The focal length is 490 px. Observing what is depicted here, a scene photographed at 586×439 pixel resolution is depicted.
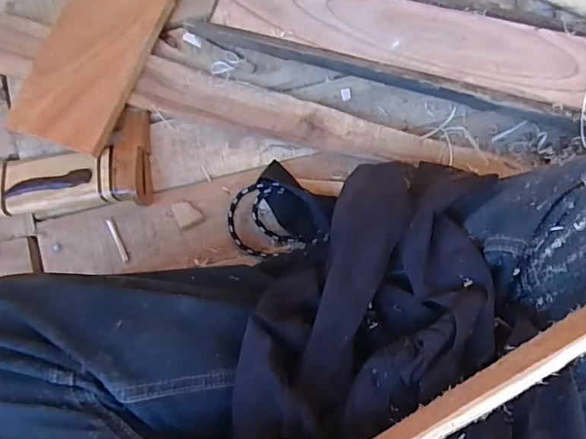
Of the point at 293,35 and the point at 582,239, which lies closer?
the point at 582,239

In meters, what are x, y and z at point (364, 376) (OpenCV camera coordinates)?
(0.045, 0.098, 0.296)

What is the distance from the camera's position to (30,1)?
57.8 cm

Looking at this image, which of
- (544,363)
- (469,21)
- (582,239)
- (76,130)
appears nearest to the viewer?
(544,363)

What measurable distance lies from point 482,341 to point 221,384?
0.16m

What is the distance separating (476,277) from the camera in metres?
0.31

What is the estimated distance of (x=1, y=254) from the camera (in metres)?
0.54

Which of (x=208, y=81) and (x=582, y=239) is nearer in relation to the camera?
(x=582, y=239)

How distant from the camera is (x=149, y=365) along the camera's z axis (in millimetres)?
294

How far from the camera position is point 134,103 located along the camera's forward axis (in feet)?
1.75

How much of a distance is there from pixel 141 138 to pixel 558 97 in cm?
40.0

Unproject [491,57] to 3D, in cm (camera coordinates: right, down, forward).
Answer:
(17.9, -14.4, 44.6)

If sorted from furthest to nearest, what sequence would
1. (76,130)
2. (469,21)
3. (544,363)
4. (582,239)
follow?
(76,130)
(469,21)
(582,239)
(544,363)

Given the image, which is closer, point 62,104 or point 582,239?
point 582,239

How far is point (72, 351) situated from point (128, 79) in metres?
0.33

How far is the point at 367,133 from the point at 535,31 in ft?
0.56

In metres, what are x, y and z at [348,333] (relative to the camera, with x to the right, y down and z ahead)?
(0.037, 0.076, 0.320)

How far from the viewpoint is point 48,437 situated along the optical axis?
10.69 inches

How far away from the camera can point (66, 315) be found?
294 millimetres

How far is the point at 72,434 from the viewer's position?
0.28m

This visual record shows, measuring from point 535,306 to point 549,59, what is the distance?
251 mm

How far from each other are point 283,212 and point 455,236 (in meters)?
0.20

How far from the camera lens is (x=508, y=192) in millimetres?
334
